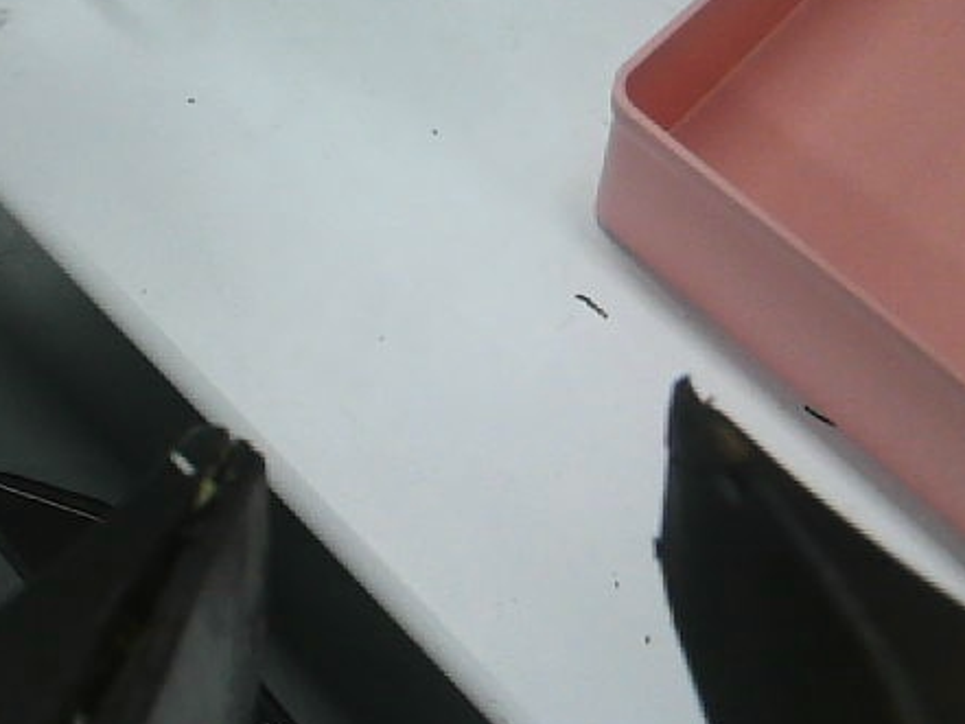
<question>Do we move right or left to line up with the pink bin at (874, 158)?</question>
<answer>right</answer>
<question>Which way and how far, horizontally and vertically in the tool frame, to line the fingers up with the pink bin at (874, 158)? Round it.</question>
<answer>right 18 cm, then down 8 cm</answer>
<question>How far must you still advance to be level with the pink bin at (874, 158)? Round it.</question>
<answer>35 cm</answer>
